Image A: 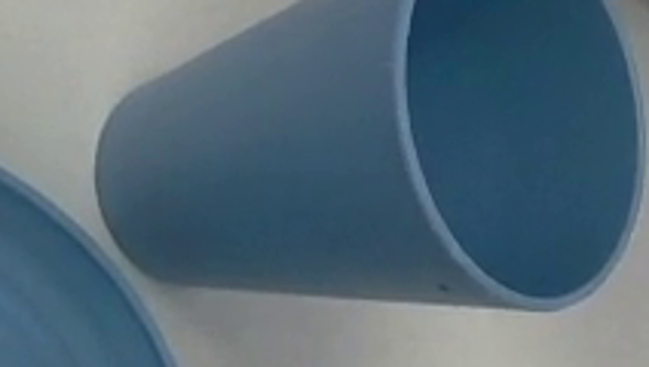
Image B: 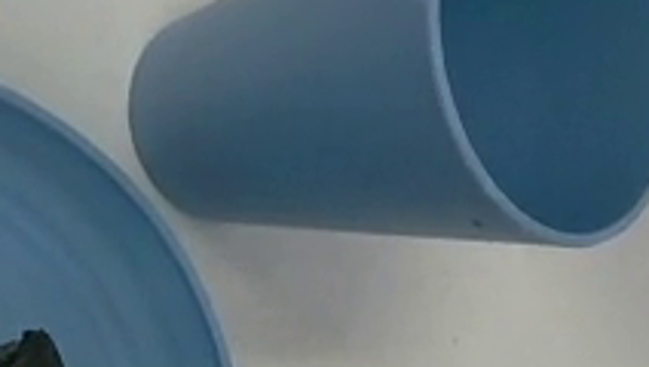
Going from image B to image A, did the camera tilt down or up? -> Up
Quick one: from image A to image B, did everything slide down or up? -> Up
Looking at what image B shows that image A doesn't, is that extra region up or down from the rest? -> Down
